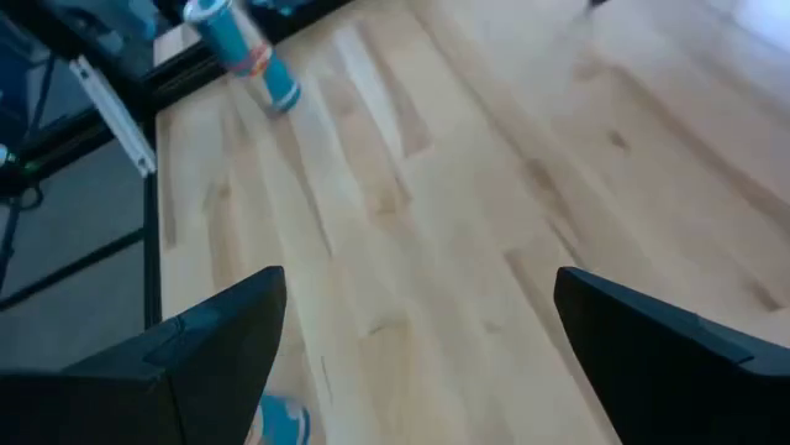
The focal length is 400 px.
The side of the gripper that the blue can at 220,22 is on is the left.
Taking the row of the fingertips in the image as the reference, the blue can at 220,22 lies above it.
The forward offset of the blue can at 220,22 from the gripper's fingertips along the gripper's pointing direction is 12 inches.
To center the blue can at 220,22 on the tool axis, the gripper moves 7 inches left and 4 inches up.
